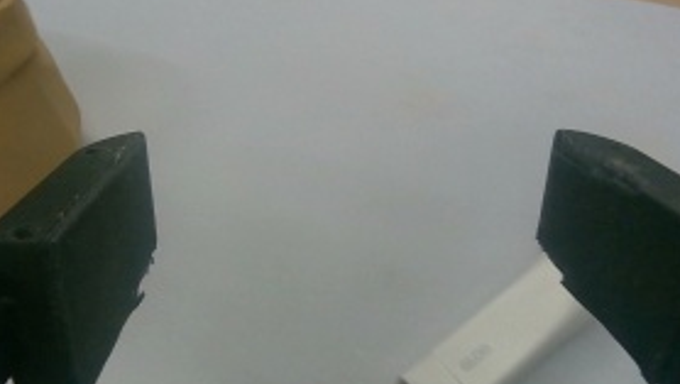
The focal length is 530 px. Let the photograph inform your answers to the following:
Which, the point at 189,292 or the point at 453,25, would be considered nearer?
the point at 189,292

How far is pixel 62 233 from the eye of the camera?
0.07m

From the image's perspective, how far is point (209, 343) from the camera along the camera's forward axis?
0.545ft

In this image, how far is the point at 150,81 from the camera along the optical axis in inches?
9.49

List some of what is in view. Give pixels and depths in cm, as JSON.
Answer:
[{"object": "small white stick", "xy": [495, 346], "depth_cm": 15.5}]

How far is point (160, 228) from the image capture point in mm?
191

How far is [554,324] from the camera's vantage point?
0.16 metres

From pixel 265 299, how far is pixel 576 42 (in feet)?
0.71

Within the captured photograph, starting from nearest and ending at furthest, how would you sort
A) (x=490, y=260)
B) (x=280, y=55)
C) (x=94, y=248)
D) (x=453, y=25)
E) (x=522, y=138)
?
(x=94, y=248)
(x=490, y=260)
(x=522, y=138)
(x=280, y=55)
(x=453, y=25)

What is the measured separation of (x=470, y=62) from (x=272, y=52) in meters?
0.10

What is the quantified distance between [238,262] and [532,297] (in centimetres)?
9.6

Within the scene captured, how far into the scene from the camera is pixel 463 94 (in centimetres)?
25.2

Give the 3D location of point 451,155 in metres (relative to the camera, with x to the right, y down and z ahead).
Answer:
(0.046, -0.016, 0.226)

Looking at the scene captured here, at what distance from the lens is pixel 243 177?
210 millimetres

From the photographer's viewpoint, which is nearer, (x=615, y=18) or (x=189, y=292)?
(x=189, y=292)

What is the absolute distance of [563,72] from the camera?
0.27 metres

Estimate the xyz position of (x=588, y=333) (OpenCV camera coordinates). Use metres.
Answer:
(0.081, 0.046, 0.180)
